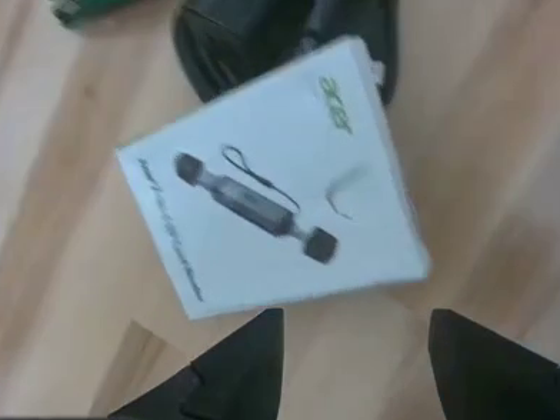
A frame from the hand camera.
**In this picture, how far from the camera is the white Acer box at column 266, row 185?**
17.4 centimeters

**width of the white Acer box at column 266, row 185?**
8.3 centimeters

